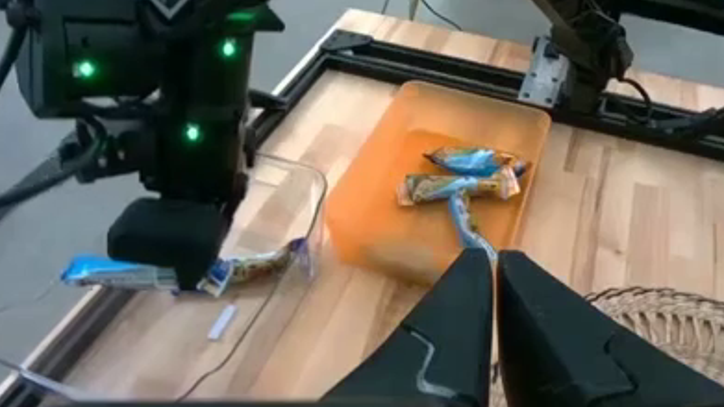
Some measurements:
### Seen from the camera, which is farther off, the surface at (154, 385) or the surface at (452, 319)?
The surface at (154, 385)

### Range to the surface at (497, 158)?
69.1 cm

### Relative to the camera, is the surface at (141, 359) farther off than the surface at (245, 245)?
No

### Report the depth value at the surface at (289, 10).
272.5 cm

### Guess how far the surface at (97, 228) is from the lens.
184.1 cm

